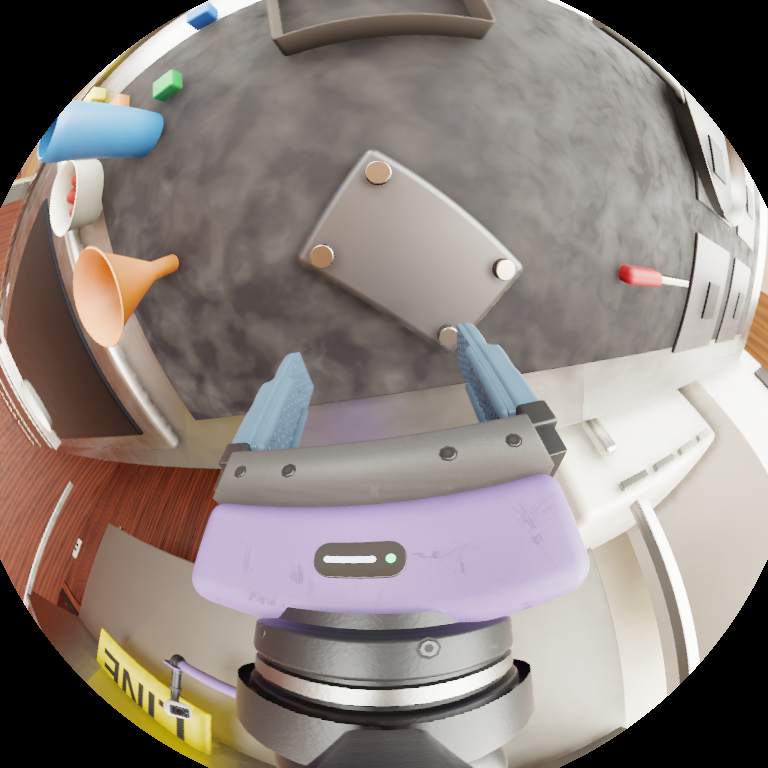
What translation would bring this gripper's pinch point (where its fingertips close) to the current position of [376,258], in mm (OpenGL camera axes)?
(-3, 77, -22)

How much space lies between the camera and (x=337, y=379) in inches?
10.06

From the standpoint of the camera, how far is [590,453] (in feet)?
1.076

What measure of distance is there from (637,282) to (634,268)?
16 millimetres

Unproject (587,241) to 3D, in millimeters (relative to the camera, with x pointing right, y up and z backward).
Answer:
(198, 138, -163)

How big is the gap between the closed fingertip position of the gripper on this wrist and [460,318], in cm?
9.3

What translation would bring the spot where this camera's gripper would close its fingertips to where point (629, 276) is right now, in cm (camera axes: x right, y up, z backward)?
(26.3, 9.8, -0.9)

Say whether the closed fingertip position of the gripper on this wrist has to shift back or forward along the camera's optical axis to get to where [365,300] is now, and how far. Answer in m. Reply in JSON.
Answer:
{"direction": "forward", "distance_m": 0.043}

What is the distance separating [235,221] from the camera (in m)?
0.158

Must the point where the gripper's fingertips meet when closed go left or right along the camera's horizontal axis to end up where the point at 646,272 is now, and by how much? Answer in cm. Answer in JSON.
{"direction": "right", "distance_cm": 29.6}

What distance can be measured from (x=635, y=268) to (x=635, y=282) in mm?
16

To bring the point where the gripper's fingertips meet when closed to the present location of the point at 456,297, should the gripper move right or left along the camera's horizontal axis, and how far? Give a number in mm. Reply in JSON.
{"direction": "right", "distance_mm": 61}

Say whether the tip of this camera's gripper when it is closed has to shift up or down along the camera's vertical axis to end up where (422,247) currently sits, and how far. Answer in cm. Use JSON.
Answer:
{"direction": "up", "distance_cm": 8.5}

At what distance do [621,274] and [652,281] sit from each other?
5.1cm

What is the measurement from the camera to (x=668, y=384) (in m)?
0.282

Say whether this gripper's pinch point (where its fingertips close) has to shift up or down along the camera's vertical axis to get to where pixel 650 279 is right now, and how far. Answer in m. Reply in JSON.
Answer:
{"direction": "up", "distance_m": 0.102}

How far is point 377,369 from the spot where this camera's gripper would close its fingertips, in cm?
9.7

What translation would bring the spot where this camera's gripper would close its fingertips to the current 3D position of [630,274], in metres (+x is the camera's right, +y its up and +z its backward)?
(0.264, 0.100, -0.007)

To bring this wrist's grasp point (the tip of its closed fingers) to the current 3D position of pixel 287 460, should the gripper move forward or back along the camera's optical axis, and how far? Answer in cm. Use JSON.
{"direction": "back", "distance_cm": 8.5}

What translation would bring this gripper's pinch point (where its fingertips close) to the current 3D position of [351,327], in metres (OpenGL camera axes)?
(-0.027, 0.034, -0.070)
